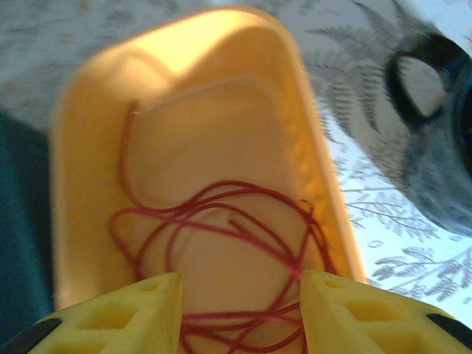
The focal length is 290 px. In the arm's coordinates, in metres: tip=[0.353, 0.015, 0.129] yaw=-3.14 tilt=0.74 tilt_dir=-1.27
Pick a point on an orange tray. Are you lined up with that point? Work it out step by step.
Orange tray: at (192, 80)
Where the gripper would land, going straight down: (282, 269)
Error right in the picture ≈ -0.063 m
Error up in the picture ≈ 0.149 m
Picture right, in the arm's axes = (cos(yaw), sin(yaw)) = (cos(-3.14), sin(-3.14)) = (-1.000, -0.002)
Picture up, in the arm's axes = (-sin(yaw), cos(yaw)) = (0.002, -1.000)
Move = error right * picture right + error up * picture up = -0.063 * (-1.000, -0.002) + 0.149 * (0.002, -1.000) = (0.063, -0.149) m
New position = tip + move = (0.353, 0.015) + (0.063, -0.149) = (0.416, -0.134) m
Distance to move = sqrt(0.063^2 + (-0.149)^2) = 0.162 m
Lined up (within 0.02 m)? 0.162 >= 0.02, so no
